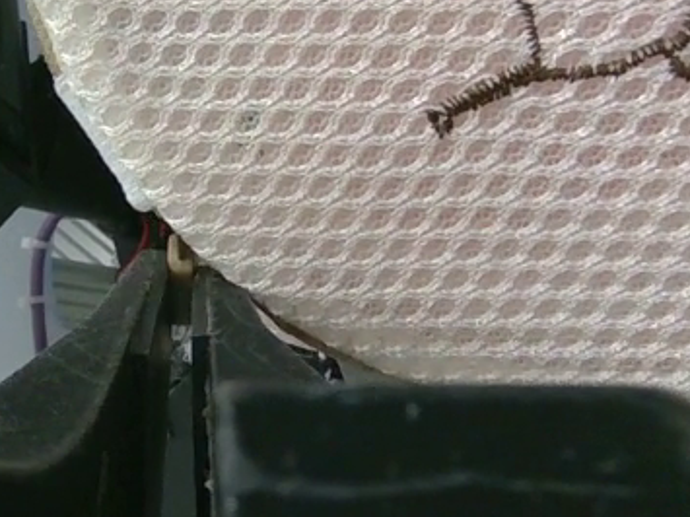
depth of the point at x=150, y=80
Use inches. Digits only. 5.0
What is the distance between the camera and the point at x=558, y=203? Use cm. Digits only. 13.6
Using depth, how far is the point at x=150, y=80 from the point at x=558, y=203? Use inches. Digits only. 2.6
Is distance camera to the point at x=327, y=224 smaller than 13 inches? Yes
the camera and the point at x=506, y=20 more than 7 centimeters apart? Yes
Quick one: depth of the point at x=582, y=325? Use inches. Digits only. 5.7
